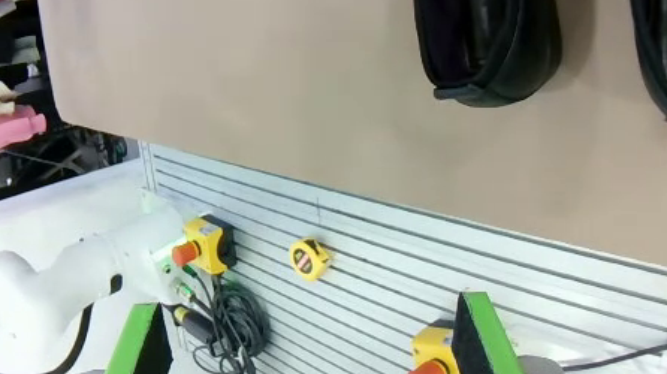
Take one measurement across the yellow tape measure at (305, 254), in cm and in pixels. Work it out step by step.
True span ≈ 6.1 cm
Opposite edges: (294, 243), (324, 273)
Span in pixels = √((324 - 294)² + (273 - 243)²) = 42 px
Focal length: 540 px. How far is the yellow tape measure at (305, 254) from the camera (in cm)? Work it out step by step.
Depth = focal length × true span / span in pixels = 540 × 6.1 / 42 = 78.4 cm
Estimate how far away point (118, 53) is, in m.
0.76
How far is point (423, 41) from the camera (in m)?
0.29
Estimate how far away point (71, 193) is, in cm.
207.2
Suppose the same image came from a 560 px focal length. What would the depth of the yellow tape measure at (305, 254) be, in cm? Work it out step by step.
Depth = focal length × true span / span in pixels = 560 × 6.1 / 42 = 81.3 cm
